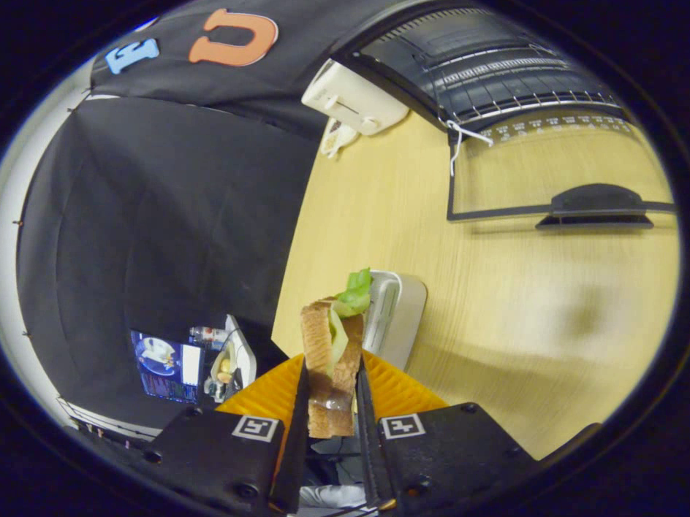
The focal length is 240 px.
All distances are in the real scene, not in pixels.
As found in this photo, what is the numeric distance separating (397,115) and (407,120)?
0.083ft

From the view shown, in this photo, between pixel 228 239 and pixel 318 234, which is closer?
pixel 318 234

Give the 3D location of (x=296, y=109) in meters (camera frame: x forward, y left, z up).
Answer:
(0.597, 0.148, 0.552)

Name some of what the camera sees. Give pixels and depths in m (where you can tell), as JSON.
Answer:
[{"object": "screen", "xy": [166, 363]}, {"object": "white rack-like holder", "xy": [393, 316]}, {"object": "white toaster", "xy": [356, 97], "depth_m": 0.259}, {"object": "wooden table", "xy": [517, 309], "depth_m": 0.134}, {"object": "orange ridged mat", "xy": [396, 389], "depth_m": 0.090}, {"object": "sandwich", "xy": [330, 345]}]

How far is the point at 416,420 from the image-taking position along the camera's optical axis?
59 mm

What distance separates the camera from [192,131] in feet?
1.799

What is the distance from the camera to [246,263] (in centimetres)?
73.0

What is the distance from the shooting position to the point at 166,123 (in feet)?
1.603

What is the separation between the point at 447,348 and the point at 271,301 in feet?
2.343

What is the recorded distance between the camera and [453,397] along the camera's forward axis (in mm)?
145

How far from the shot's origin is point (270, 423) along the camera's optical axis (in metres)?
0.059

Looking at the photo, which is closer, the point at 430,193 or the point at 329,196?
the point at 430,193

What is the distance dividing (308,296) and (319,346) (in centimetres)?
29.6

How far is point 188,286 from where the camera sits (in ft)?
2.115

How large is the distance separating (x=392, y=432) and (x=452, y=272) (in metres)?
0.169

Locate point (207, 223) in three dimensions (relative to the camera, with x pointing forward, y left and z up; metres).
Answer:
(0.649, 0.436, 0.129)

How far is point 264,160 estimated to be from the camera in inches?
27.37

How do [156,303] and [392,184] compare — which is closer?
[392,184]
